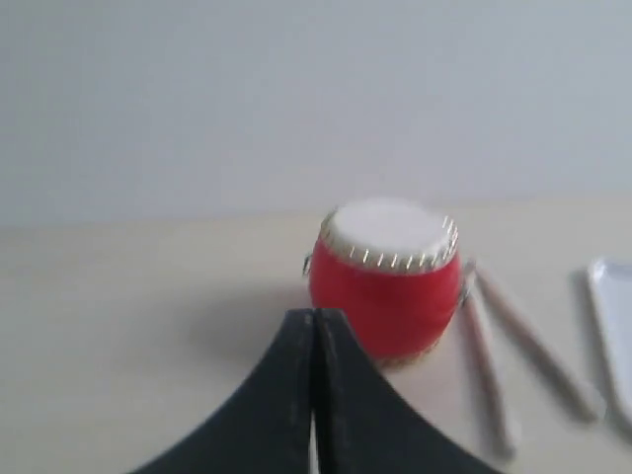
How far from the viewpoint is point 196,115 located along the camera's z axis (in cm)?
62.7

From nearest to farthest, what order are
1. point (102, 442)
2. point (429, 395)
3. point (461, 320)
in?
point (102, 442) → point (429, 395) → point (461, 320)

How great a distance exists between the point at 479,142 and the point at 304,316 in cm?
65.7

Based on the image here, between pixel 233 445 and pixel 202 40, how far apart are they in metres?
0.587

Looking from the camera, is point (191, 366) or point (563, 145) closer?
point (191, 366)

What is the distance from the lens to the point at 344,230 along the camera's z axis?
16.74 inches

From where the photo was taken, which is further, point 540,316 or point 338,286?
point 540,316

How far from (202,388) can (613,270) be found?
490 millimetres

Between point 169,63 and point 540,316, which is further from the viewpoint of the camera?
point 169,63

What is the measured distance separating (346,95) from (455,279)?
319 mm

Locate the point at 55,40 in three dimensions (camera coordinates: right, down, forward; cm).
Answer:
(-29.6, -19.9, 56.2)

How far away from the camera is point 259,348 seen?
449 millimetres

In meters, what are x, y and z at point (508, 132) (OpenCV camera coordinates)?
(0.281, -0.119, 0.708)

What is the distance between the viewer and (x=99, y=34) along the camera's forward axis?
565 mm

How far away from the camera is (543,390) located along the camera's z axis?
414 millimetres

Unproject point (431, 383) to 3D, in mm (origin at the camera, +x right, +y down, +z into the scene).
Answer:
(99, 143, 416)

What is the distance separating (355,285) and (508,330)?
0.612ft

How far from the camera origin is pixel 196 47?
588 millimetres

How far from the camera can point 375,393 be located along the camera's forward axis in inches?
3.14

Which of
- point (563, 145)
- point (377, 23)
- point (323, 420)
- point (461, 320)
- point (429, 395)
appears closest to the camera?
point (323, 420)

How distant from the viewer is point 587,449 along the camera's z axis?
36.2cm

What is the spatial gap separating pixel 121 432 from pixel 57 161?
39.5cm

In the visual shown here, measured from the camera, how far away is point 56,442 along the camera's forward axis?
352 mm
